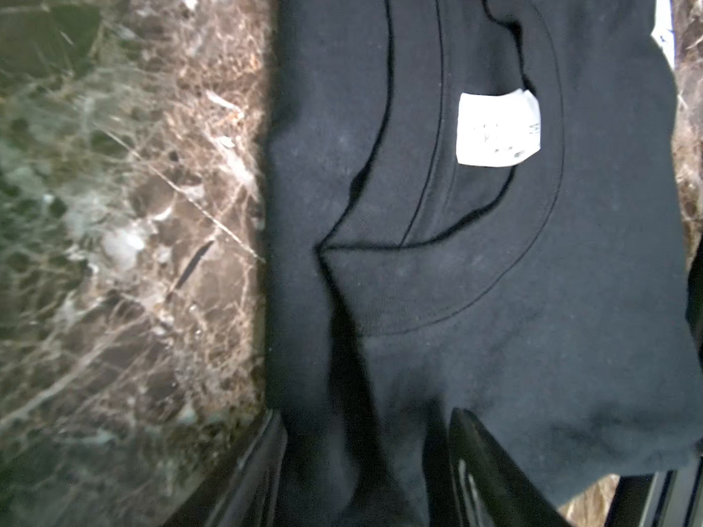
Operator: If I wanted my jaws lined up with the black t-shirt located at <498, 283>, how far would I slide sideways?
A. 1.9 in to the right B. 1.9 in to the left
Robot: A.
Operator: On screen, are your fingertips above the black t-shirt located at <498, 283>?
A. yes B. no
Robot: B.
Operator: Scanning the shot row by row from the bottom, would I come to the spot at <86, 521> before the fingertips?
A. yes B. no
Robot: A.
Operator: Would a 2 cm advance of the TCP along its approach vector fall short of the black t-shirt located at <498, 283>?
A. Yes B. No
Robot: A.
